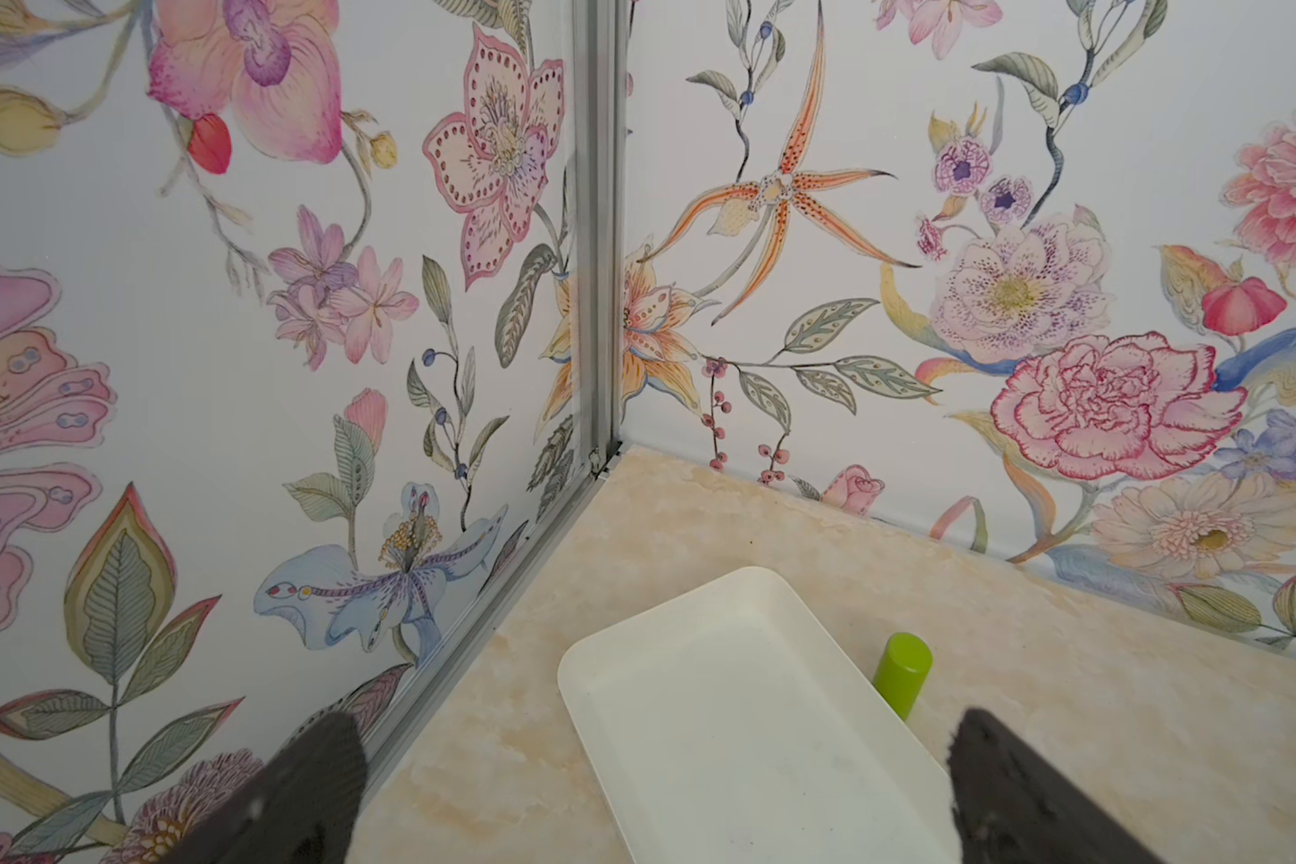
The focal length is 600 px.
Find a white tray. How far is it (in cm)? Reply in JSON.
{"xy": [777, 793], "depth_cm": 38.4}
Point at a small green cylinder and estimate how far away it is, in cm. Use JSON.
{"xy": [909, 659], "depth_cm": 40.1}
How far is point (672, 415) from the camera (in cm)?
65.8
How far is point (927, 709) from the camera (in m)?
0.43
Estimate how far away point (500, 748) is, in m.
0.40
